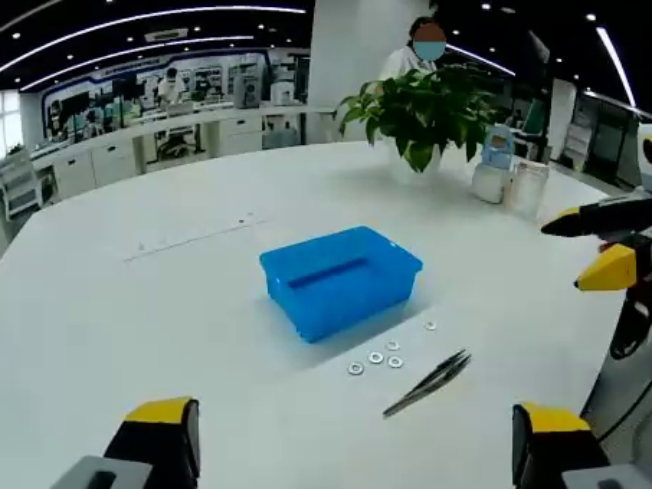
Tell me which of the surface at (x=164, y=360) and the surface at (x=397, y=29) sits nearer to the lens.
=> surface at (x=164, y=360)
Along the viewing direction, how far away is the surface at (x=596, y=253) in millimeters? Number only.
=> 483
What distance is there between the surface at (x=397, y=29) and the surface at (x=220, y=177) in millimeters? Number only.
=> 2830
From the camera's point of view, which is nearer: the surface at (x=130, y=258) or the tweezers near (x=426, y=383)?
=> tweezers near (x=426, y=383)
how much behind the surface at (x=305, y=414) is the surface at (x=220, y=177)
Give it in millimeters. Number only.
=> 562
